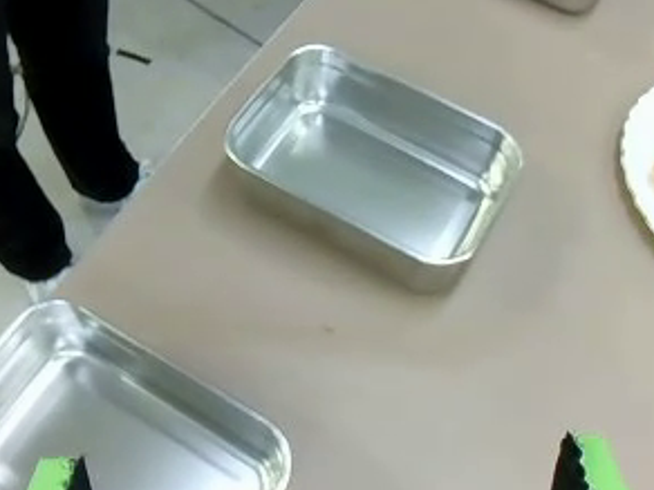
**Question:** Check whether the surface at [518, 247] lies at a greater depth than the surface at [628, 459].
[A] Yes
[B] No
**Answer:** A

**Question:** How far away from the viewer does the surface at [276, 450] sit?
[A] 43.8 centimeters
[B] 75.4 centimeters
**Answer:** A

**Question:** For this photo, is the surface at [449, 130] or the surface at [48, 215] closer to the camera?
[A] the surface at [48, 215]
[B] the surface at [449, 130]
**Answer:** B

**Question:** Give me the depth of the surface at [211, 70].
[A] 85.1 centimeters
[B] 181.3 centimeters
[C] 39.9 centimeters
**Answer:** B

